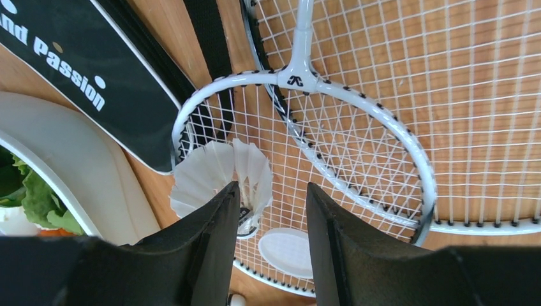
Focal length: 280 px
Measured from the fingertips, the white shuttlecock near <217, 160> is 5.1 centimetres away.
